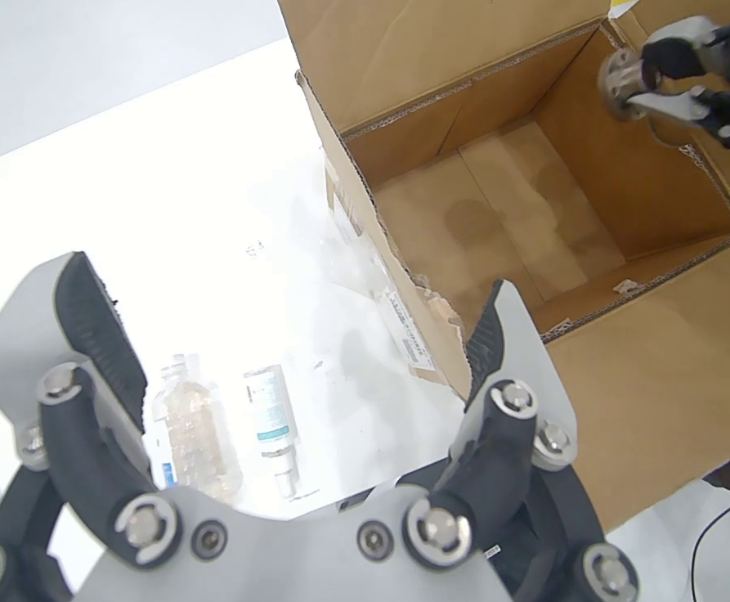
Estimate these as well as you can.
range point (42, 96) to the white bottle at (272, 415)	50.6 in.
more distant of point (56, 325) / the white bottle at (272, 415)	The white bottle at (272, 415).
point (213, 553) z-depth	2.4 in.
